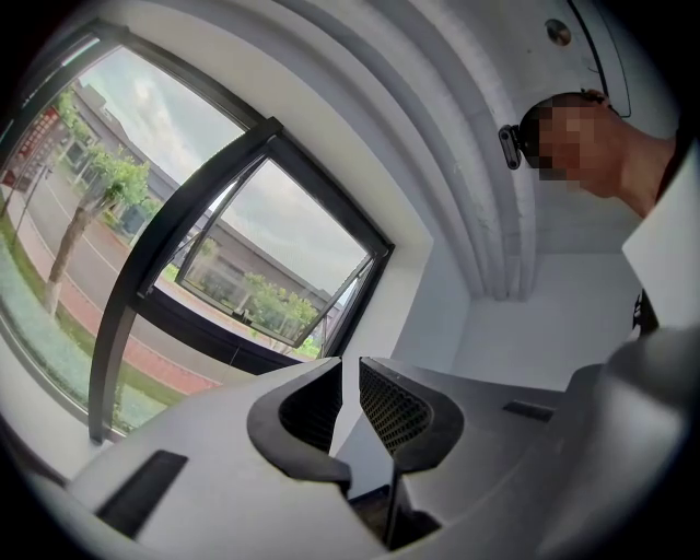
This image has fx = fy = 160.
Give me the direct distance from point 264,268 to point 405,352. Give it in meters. 0.80 m.
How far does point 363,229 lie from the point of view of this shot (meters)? 0.86 m.
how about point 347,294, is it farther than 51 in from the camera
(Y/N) N.
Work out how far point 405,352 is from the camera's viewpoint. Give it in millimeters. 659 mm.
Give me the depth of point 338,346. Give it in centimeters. 79 cm.
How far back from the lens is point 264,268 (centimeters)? 81 cm.
